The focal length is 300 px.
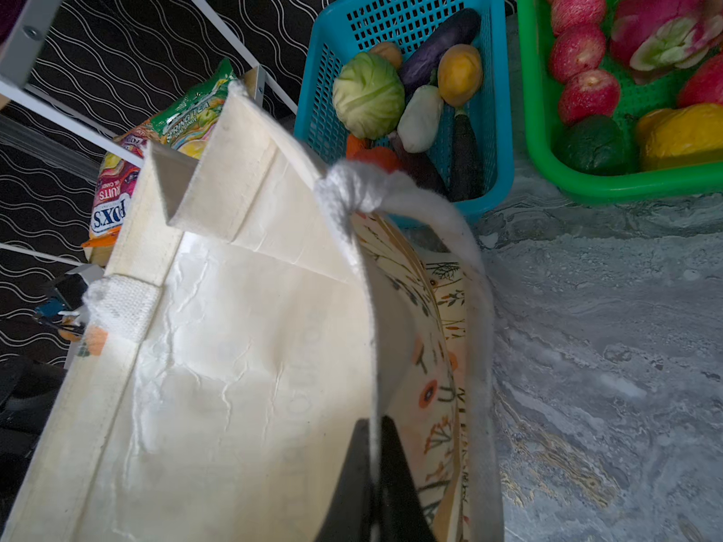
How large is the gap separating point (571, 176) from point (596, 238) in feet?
0.349

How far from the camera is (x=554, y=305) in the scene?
308 mm

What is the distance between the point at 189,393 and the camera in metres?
0.220

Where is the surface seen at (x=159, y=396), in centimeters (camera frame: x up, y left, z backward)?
(-8.2, 14.0, -21.9)

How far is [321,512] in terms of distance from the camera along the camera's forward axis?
0.622 ft

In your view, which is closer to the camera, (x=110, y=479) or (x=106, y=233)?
(x=110, y=479)

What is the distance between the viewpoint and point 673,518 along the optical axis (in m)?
0.234

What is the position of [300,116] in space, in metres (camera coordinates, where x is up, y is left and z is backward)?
(0.192, 0.080, -0.399)

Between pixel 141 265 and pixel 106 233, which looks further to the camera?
pixel 106 233

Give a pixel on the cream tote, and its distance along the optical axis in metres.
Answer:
[237, 351], 0.220 metres

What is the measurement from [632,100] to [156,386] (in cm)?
51.0

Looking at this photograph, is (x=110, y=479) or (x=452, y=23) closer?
(x=110, y=479)

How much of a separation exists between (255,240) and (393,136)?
0.953ft

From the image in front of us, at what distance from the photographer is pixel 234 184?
0.168m

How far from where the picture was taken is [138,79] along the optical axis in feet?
1.858

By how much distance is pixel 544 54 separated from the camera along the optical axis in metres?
0.347

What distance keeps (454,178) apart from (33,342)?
2.778 ft

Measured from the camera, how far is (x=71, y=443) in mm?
206
